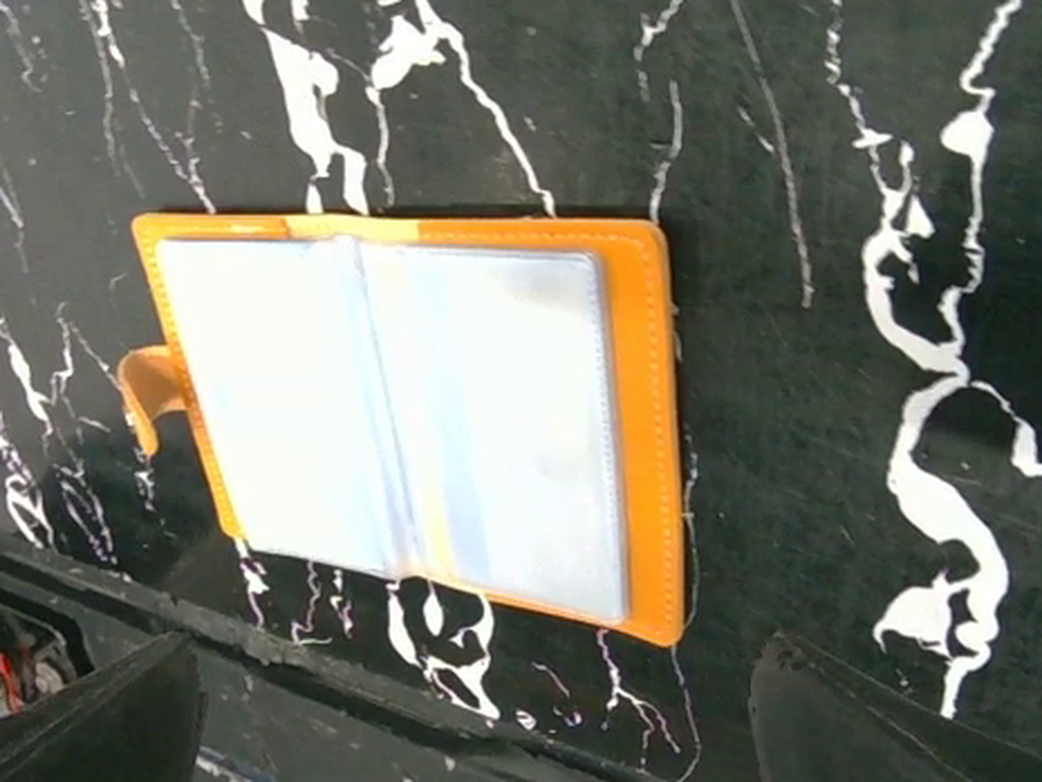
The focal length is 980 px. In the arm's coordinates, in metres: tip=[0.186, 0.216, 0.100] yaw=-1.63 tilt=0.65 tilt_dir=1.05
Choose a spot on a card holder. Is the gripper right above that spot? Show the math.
Card holder: pixel (415, 373)
Where the gripper would land: (701, 422)
Gap right in the picture ≈ -0.069 m
Gap up in the picture ≈ -0.002 m
Picture right, in the arm's axes = (cos(yaw), sin(yaw)) = (cos(-1.63), sin(-1.63)) = (-0.059, -0.998)
Picture up, in the arm's axes = (-sin(yaw), cos(yaw)) = (0.998, -0.059)
Move = gap right * picture right + gap up * picture up = -0.069 * (-0.059, -0.998) + (-0.002) * (0.998, -0.059) = (0.002, 0.069) m
Goal = tip + move = (0.186, 0.216) + (0.002, 0.069) = (0.188, 0.285) m
Distance to move = sqrt(0.002^2 + 0.069^2) = 0.069 m
Lined up (within 0.02 m)? 0.069 >= 0.02, so no
